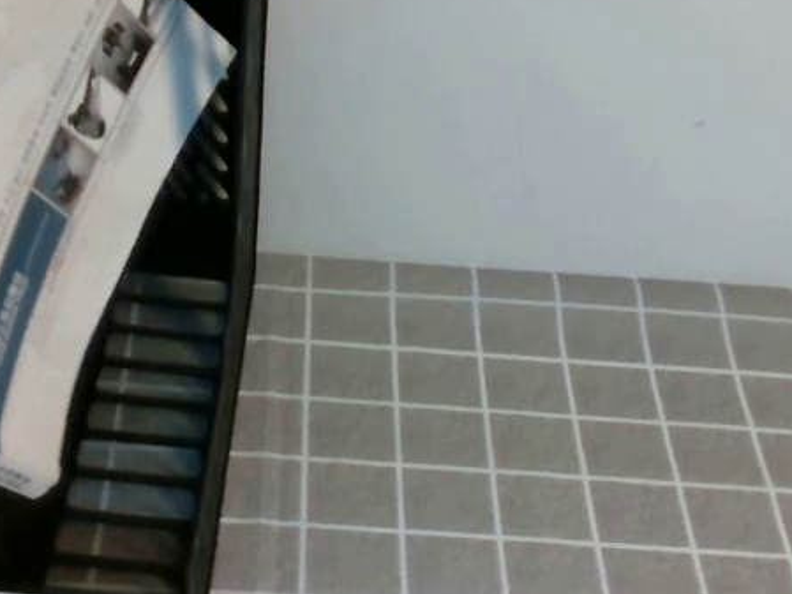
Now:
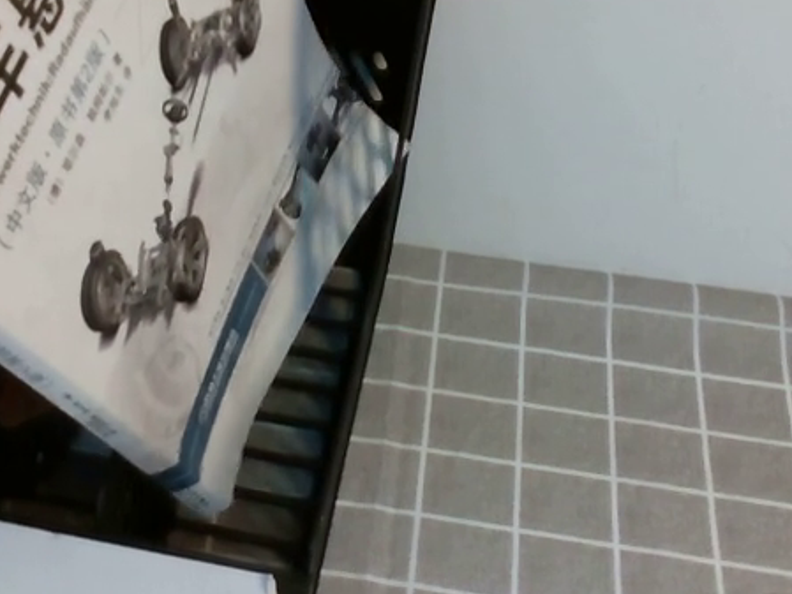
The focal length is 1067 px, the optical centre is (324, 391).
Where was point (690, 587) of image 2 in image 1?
[573, 572]
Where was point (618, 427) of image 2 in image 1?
[492, 419]
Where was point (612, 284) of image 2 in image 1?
[477, 278]
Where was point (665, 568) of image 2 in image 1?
[548, 554]
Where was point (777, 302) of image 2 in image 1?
[633, 284]
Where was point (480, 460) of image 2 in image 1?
[361, 464]
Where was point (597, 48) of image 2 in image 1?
[439, 48]
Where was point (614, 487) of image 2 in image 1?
[493, 479]
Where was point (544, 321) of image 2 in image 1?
[413, 320]
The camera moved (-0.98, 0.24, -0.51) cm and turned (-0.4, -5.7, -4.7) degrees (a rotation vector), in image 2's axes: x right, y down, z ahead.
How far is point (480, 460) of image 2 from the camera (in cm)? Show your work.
In image 1: (361, 464)
Lens distortion: small
With the camera's turn undone = (361, 464) rotated by (0.4, 5.7, 4.7) degrees = (462, 464)
Disparity in x = 462 - 480 = -18 px
Pixels from centre = 462 - 324 = 138 px
Depth = (focal length * move right - pixels from centre * move ahead) / disparity = (1067 * (-0.98) - 138 * (-0.51)) / (-18) = (-1045.66 - (-70.38)) / (-18) = -975.28 / (-18) = 54.2 cm
